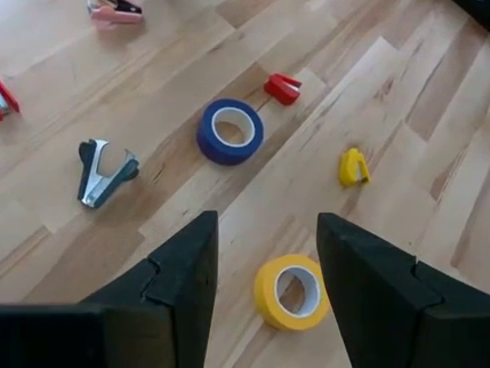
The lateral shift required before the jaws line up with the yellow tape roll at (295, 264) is 44 mm right.
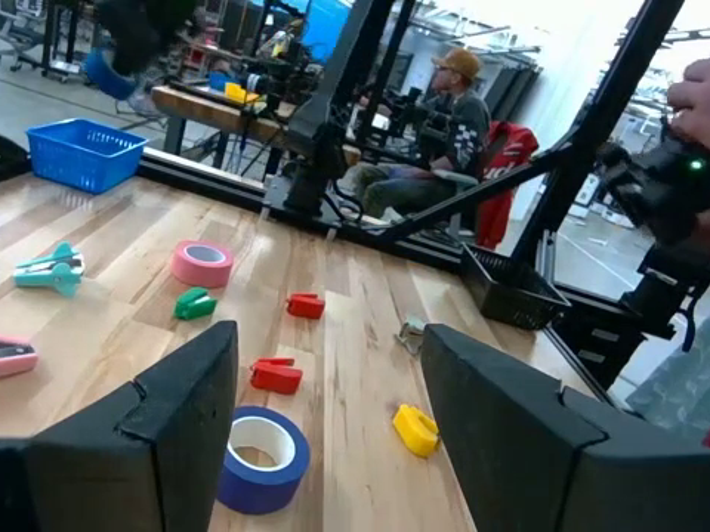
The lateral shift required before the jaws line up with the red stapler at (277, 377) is 23 mm left.
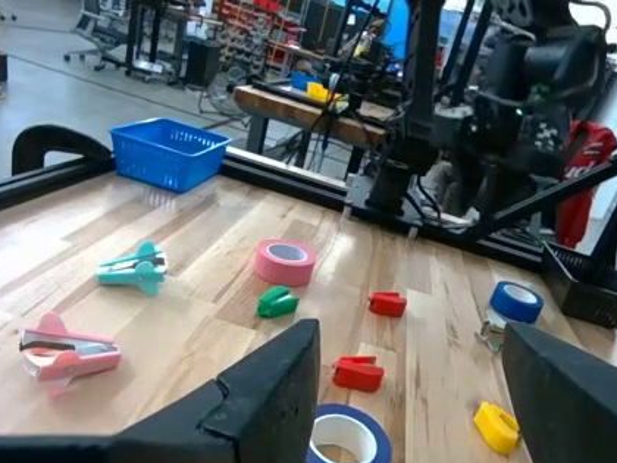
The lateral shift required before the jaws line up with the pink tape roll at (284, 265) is 105 mm left.
